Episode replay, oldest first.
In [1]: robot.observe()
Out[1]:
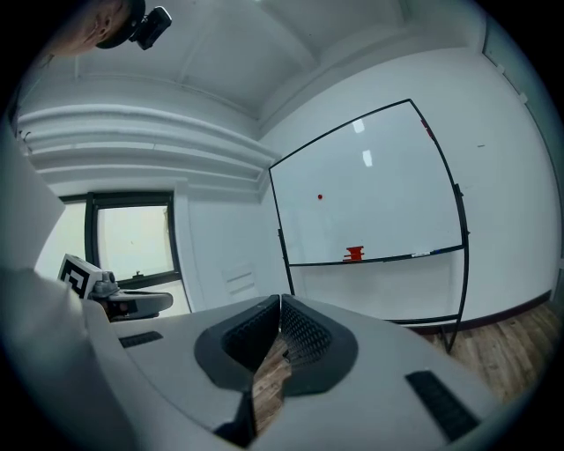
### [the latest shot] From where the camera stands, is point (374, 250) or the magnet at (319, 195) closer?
point (374, 250)

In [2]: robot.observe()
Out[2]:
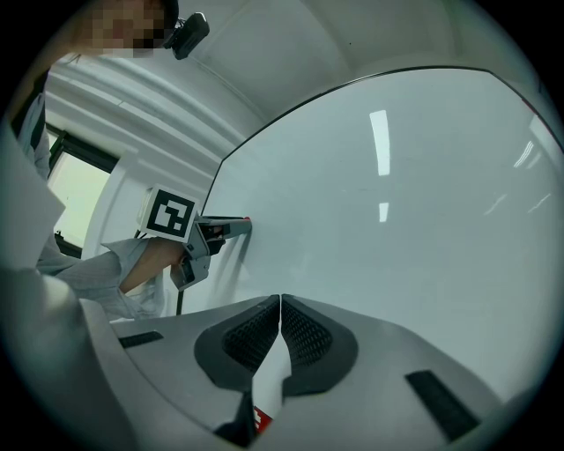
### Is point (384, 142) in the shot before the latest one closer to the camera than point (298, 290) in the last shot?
no

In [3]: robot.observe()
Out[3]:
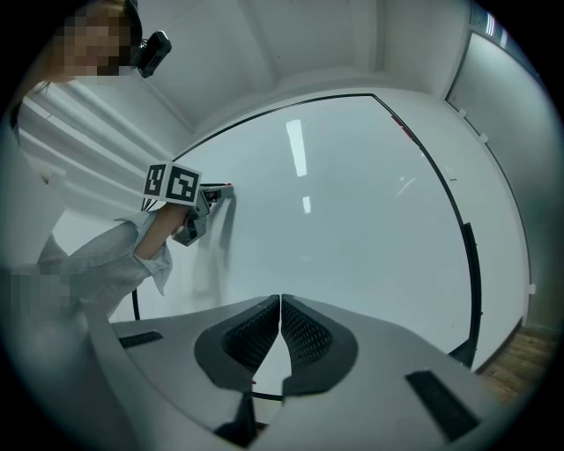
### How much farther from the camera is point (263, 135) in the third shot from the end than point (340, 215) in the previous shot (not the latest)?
1.547 m

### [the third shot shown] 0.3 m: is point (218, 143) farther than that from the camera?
yes

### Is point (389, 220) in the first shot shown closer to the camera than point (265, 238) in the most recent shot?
no

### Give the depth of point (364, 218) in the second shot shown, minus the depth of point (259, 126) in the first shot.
-1.691 m

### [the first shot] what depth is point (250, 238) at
about 1.587 m

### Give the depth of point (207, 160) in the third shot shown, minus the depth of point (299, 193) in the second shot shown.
0.197 m

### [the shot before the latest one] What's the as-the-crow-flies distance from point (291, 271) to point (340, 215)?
about 0.108 m

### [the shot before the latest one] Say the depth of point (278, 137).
about 0.361 m

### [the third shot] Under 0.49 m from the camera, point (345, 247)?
yes

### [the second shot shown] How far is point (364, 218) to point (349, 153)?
about 0.119 m

